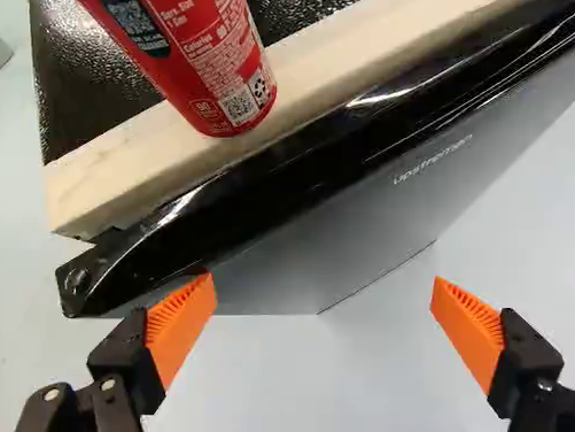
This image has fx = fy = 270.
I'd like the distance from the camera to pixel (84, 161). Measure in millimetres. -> 199 millimetres
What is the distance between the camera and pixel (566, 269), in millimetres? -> 725 millimetres
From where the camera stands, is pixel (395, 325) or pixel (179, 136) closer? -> Pixel (179, 136)
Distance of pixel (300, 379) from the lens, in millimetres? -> 828 millimetres
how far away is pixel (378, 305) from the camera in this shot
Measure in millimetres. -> 840 millimetres
